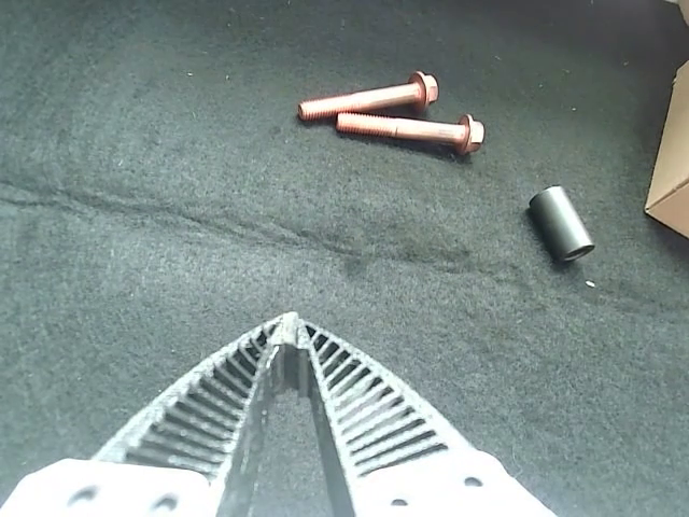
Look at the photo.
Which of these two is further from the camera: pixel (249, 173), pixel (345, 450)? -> pixel (249, 173)
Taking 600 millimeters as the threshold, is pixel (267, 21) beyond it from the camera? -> nope
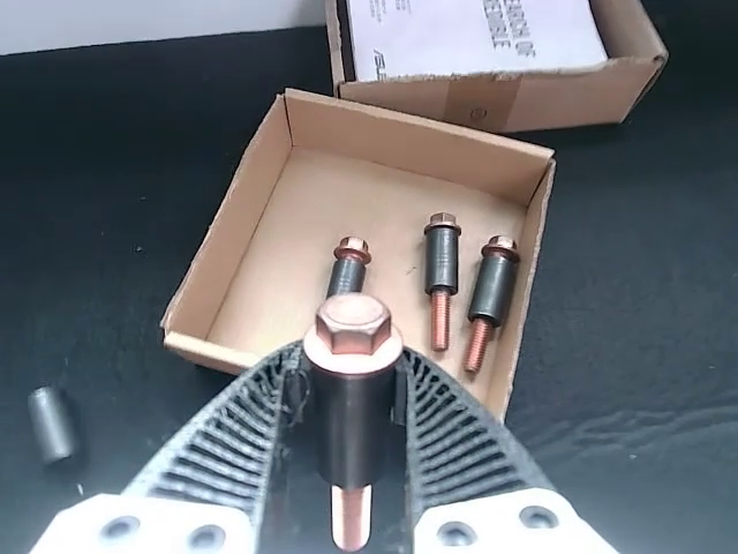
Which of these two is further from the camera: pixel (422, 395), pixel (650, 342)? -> pixel (650, 342)
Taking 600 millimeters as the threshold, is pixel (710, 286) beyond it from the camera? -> nope
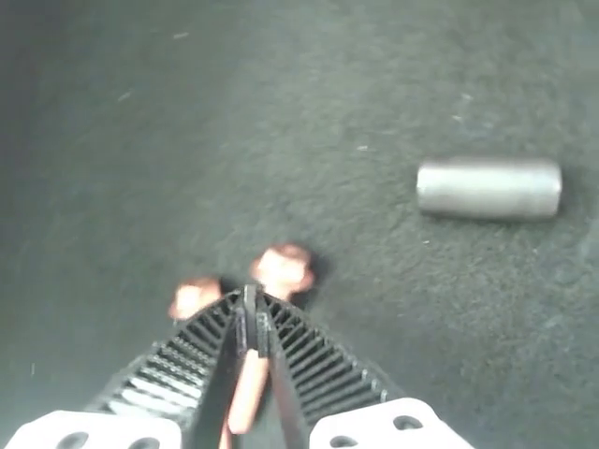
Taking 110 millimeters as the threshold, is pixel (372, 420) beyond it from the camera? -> nope
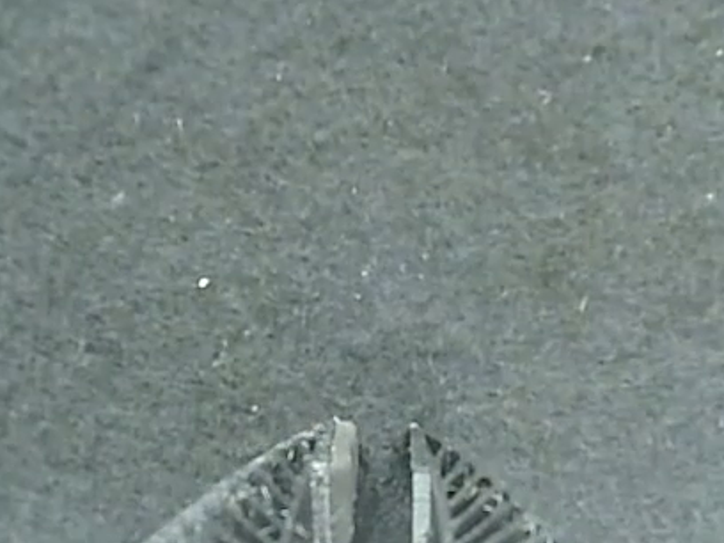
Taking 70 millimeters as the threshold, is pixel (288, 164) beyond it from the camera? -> yep
